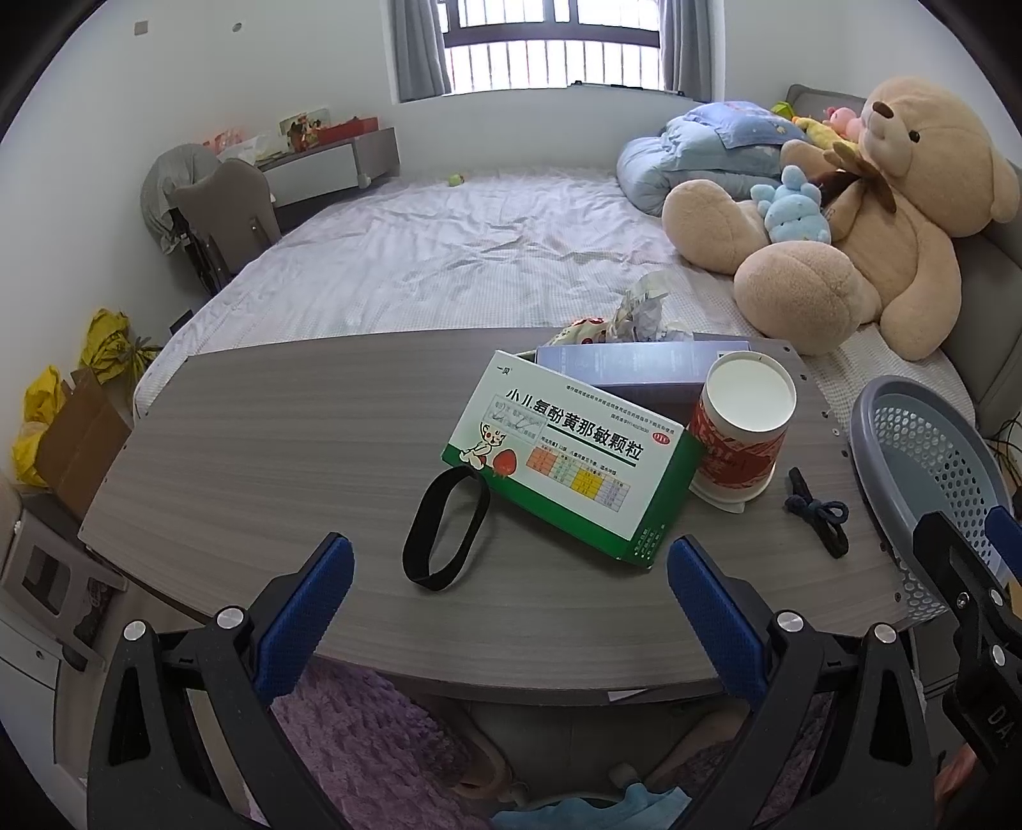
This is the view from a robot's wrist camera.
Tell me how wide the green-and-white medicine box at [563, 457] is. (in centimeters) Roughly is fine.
approx. 8 cm
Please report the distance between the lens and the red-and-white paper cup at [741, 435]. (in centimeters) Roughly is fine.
approx. 18 cm
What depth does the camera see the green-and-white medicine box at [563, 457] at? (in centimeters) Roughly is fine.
approx. 21 cm
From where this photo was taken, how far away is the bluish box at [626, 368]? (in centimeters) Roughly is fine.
approx. 25 cm
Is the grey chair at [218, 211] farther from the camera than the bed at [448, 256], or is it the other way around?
the grey chair
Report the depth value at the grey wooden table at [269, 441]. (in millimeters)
approx. 298 mm
